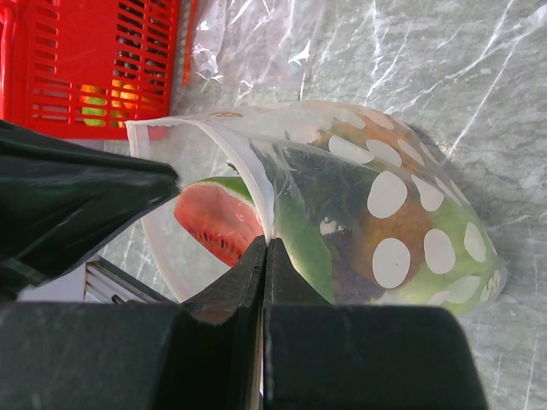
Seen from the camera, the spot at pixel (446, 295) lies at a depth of 235 mm.
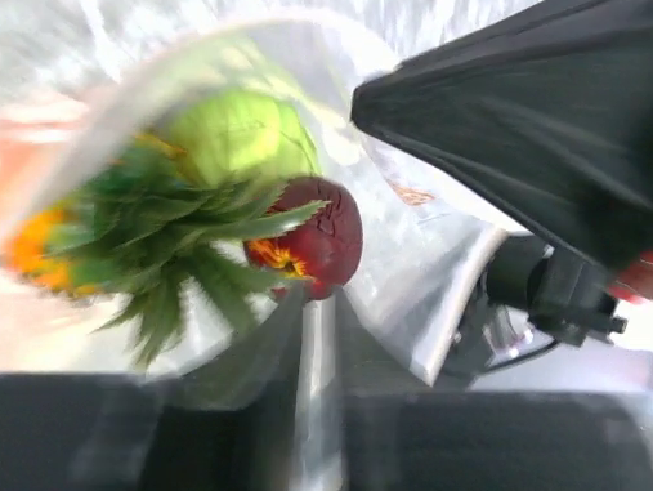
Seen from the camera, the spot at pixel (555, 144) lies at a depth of 126 mm.
